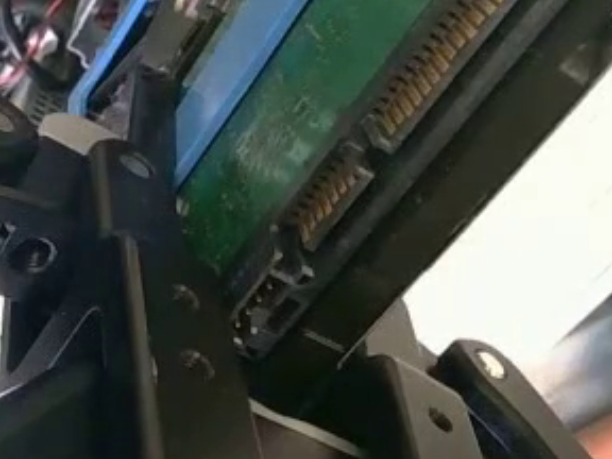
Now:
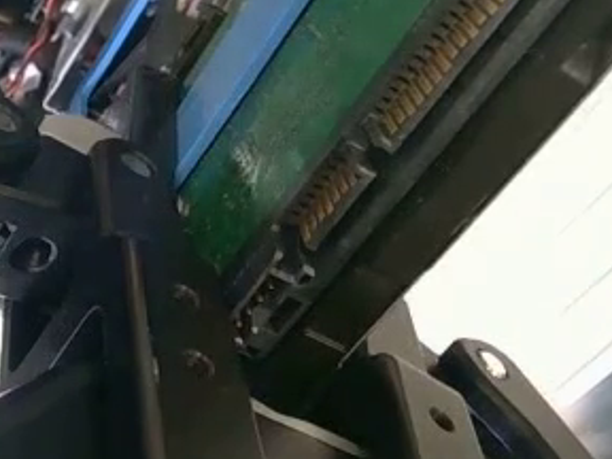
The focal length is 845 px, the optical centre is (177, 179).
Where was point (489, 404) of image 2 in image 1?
on the gripper
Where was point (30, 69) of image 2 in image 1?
[48, 33]
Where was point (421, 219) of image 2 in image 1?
on the gripper
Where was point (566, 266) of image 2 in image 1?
[548, 204]
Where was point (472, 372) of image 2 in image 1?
on the gripper
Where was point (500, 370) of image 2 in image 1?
on the gripper
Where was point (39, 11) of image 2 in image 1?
out of view
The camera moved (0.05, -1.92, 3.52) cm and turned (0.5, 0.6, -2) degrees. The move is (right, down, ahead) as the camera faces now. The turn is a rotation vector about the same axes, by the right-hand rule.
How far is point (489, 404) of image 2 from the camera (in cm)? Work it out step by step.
Match in image 1: it moves with the camera, so can't triangulate
Depth by eye ≈ 11.3 cm
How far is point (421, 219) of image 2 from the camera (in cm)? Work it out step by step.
Match in image 1: it moves with the camera, so can't triangulate
Depth by eye ≈ 10.1 cm
